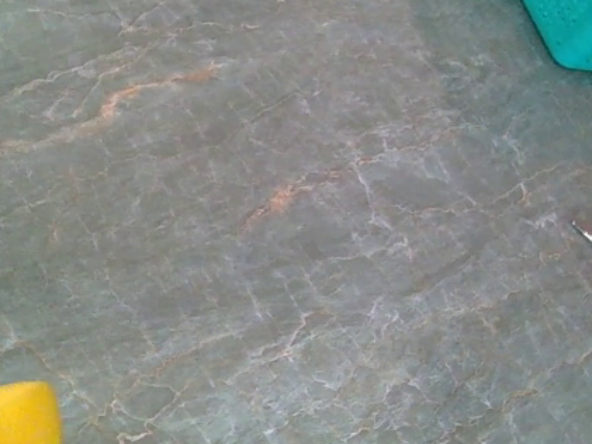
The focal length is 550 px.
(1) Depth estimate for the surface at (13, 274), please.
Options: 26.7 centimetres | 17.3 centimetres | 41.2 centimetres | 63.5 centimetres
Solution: 26.7 centimetres
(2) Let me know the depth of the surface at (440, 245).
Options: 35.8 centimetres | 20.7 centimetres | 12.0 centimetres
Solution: 35.8 centimetres
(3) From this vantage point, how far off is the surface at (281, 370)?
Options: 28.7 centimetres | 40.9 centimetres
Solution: 28.7 centimetres
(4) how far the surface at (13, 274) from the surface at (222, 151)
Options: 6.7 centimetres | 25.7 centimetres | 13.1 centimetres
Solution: 13.1 centimetres
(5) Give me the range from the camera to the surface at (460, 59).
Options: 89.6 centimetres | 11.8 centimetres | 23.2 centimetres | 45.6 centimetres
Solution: 45.6 centimetres
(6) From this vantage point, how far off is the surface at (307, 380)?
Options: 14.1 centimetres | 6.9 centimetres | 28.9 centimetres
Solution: 28.9 centimetres
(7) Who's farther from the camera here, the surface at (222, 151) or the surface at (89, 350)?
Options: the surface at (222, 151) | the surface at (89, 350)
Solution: the surface at (222, 151)
